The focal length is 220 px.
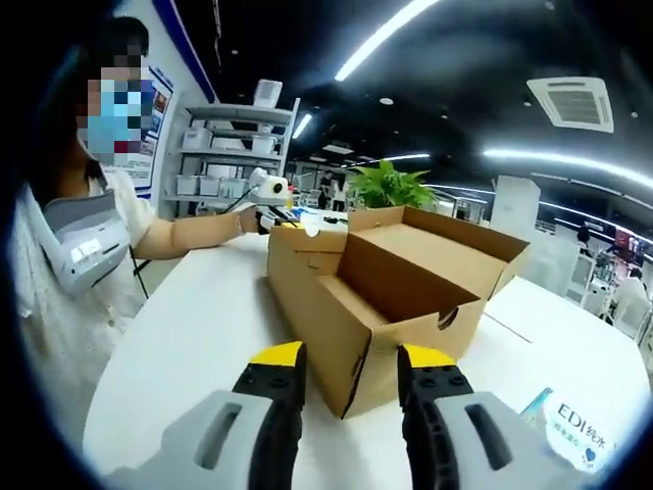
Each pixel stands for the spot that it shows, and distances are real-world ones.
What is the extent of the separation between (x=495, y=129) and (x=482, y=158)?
4.671 ft

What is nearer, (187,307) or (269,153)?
(187,307)

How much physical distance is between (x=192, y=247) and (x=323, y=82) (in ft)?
10.82

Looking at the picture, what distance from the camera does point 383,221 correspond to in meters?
0.45

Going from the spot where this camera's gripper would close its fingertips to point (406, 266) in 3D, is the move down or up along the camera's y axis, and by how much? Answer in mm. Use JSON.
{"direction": "up", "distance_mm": 33}

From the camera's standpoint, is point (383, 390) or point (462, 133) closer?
point (383, 390)

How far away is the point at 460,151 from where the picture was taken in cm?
374.4

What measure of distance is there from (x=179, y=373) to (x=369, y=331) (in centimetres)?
16.7

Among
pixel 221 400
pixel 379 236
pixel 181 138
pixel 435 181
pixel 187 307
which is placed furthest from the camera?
pixel 435 181

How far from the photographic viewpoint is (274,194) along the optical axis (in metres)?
0.43

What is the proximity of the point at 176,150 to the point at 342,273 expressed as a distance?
8.577ft

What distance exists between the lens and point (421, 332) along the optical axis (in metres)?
0.12

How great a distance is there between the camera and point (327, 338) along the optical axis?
0.14 m

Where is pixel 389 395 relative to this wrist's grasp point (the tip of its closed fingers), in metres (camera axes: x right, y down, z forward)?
(0.024, 0.059, 0.010)

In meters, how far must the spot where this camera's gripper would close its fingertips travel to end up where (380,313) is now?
0.18

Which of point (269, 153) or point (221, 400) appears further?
point (269, 153)

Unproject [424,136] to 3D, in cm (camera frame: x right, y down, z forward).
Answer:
(162.1, -227.1, 365.3)

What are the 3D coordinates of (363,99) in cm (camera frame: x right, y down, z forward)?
(32.3, -245.8, 288.1)

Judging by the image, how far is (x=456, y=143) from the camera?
136.21 inches

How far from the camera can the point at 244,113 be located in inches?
80.99

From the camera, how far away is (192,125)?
200.6cm

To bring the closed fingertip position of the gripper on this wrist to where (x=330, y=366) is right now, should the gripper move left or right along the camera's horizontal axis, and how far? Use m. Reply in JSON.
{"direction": "left", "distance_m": 0.021}

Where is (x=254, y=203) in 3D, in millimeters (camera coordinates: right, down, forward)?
(-191, -98, 423)

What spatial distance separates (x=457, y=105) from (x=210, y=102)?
3.78 m

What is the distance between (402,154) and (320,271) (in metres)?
5.39

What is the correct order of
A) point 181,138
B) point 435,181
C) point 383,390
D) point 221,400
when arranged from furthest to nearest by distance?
point 435,181, point 181,138, point 383,390, point 221,400

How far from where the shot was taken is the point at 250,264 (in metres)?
0.39
